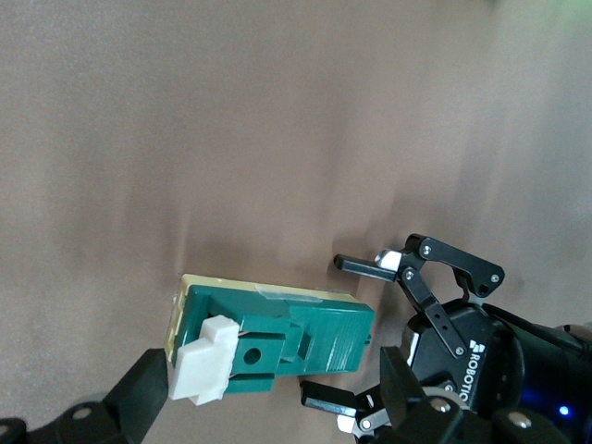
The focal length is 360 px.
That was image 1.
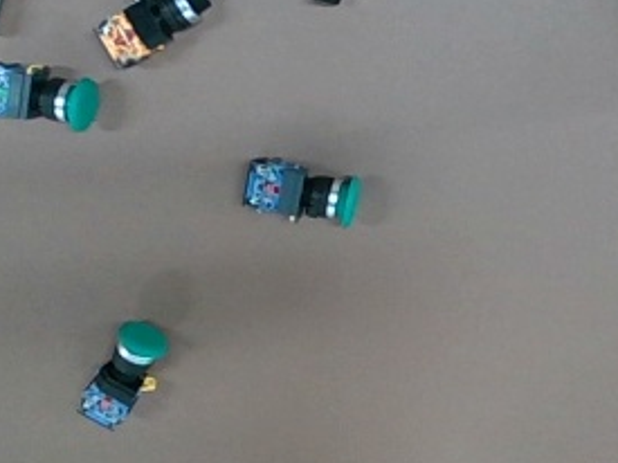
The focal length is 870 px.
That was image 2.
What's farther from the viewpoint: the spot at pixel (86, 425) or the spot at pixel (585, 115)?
spot at pixel (86, 425)
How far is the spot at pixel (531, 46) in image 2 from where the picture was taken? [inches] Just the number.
23.4
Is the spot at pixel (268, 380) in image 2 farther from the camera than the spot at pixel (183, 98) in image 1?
Yes
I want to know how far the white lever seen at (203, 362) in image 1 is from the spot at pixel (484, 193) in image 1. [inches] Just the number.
10.5
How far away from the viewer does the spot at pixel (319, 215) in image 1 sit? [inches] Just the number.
9.1
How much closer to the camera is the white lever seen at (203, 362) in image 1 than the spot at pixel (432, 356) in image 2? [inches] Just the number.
20.0
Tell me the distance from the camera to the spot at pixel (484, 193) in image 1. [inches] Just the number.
12.1
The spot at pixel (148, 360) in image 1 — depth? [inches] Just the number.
5.3
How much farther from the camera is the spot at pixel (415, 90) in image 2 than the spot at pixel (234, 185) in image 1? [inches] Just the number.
16.2
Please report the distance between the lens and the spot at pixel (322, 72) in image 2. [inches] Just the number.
24.2
